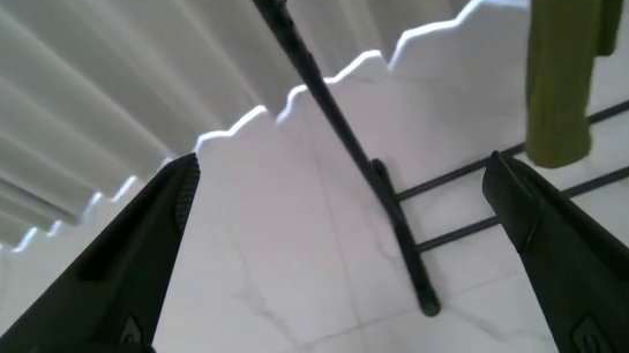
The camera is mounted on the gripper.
Q1. Looking at this photo, what's the depth of the surface at (x=296, y=6)? I need it in cm. Digits only.
A1. 109.4

Q2. For this image, is the camera closer to the surface at (x=61, y=66) or not, when compared with the surface at (x=386, y=347)? Write 1 for yes and 0 for no.
A2. 0

Q3. Depth estimate for the surface at (x=219, y=322), please. I need it in cm. Digits only.
A3. 95.3

Q4. So how far is the surface at (x=61, y=66) from the surface at (x=386, y=347)? I need it in cm. Digits only.
A4. 114.9

